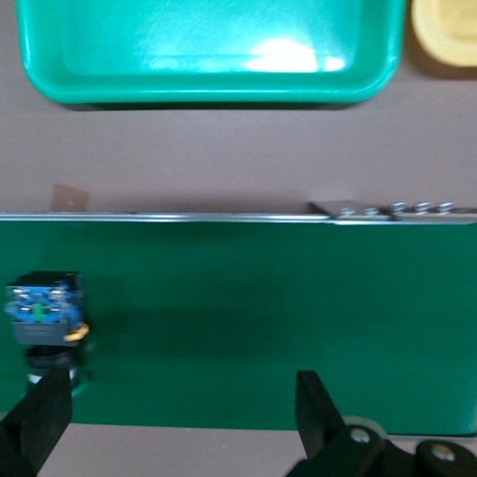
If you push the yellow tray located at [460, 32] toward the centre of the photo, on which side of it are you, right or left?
right
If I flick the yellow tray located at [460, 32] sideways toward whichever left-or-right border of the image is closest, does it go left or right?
right
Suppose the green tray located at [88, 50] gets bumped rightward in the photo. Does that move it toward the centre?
yes
